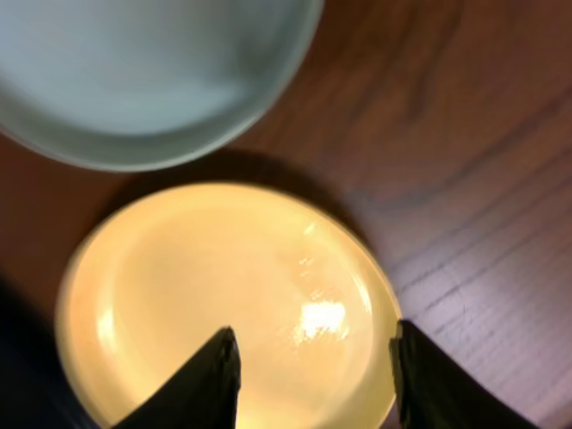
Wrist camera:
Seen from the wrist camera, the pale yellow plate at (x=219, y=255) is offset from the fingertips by 47 millimeters to the left.
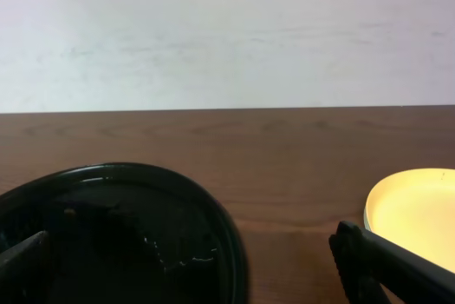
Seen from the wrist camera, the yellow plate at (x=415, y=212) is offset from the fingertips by 254 millimeters to the right.
